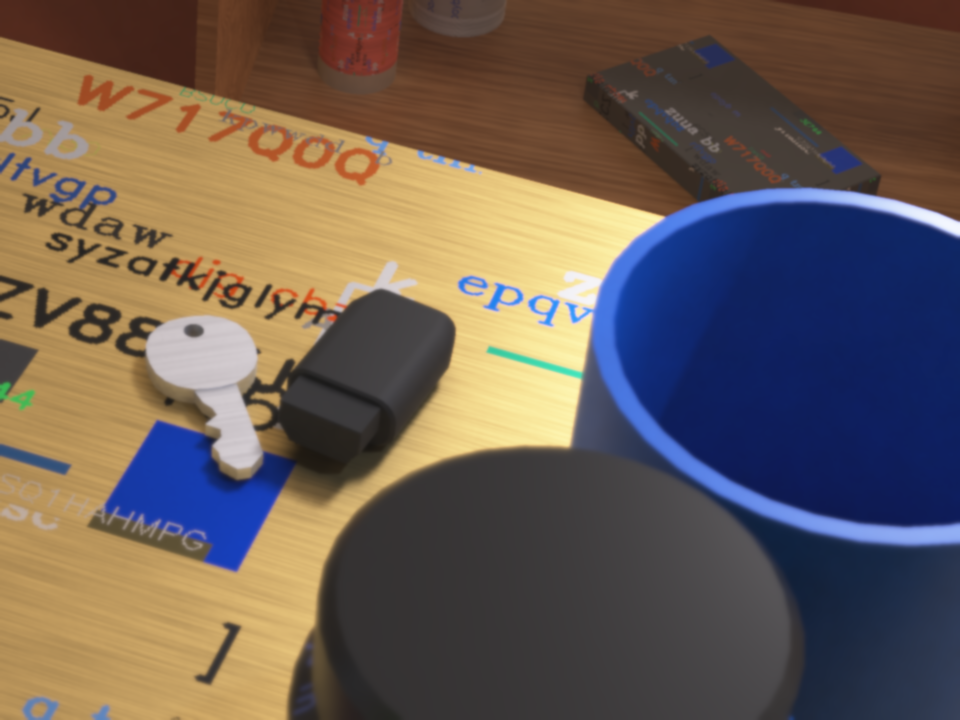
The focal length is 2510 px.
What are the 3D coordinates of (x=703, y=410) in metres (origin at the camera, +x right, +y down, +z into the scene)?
(0.036, 0.008, 0.402)

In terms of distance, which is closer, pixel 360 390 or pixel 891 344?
pixel 891 344

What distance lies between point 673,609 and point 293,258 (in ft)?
0.77

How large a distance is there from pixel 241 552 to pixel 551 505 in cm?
15.8

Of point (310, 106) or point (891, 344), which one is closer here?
point (891, 344)

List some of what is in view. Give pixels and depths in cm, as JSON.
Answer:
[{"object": "key", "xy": [211, 382], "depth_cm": 47.3}]

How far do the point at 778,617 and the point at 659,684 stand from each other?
18 millimetres

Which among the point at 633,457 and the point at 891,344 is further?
the point at 891,344

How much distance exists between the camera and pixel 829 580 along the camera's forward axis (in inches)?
12.97

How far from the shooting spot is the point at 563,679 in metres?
0.28

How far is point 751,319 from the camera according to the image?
1.285 ft

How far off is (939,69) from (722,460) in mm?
1381

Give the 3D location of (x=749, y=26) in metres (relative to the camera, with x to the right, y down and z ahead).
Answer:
(0.189, -0.234, 1.762)

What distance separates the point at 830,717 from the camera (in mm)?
347

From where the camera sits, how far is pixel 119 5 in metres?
1.72

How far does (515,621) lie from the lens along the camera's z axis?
28.3 centimetres

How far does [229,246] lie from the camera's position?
1.672 feet

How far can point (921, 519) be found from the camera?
408 mm
